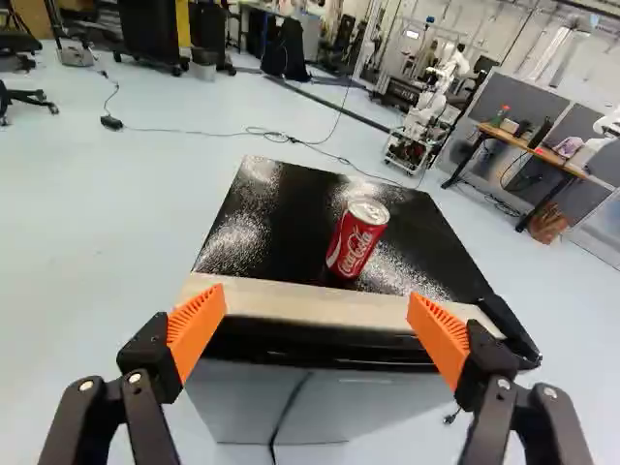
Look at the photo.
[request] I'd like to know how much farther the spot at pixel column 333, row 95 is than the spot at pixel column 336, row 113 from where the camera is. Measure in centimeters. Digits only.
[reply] 89
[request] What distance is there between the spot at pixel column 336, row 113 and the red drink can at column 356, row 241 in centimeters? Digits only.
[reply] 422
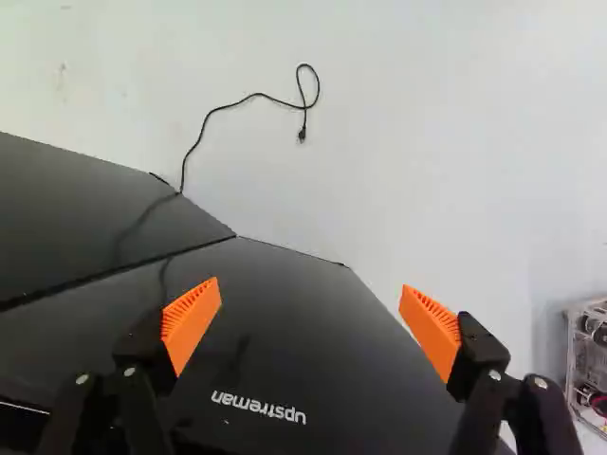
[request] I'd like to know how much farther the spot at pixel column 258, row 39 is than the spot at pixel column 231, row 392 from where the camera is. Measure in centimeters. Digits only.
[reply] 68
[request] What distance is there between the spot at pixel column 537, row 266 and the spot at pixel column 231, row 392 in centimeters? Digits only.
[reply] 135
